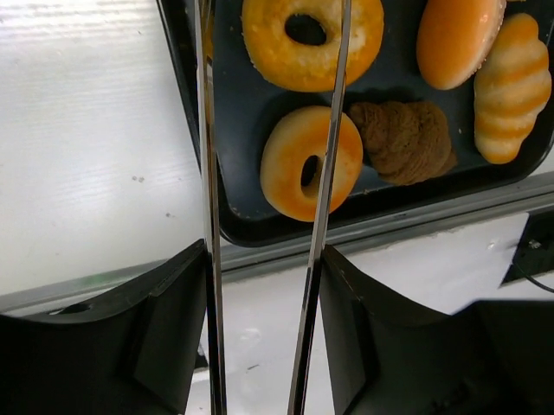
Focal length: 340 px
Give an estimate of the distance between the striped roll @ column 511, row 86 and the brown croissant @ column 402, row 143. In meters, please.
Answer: 0.109
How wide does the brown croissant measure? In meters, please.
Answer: 0.068
